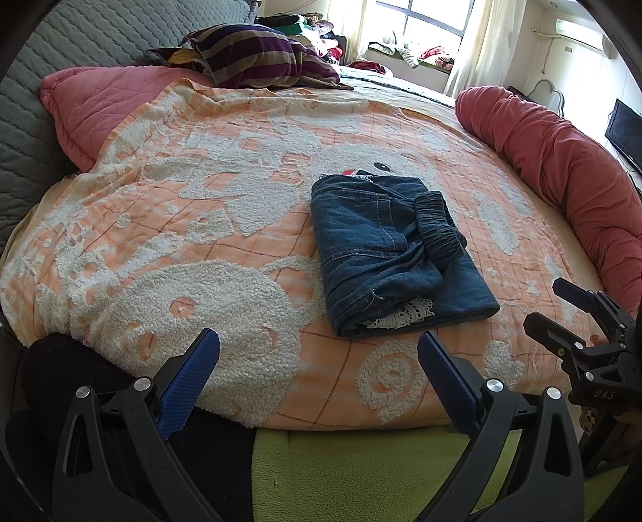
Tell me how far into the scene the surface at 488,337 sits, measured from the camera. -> 21.1 centimeters
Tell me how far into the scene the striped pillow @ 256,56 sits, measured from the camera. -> 52.5 centimeters
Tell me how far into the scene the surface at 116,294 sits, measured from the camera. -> 17.5 centimeters
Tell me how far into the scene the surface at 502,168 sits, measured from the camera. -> 57.1 centimeters
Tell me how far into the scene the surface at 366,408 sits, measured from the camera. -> 17.3 centimeters
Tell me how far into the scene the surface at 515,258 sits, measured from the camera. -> 30.6 centimeters
